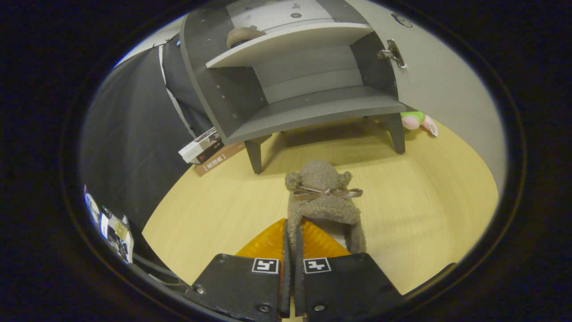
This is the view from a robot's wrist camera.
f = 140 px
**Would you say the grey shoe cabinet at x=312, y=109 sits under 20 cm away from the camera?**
Nope

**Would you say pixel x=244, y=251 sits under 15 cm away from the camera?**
Yep

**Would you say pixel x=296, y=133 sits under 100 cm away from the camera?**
Yep

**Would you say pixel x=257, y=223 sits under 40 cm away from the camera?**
Yep

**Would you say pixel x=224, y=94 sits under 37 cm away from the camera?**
Yep

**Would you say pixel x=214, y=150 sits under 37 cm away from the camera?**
Nope

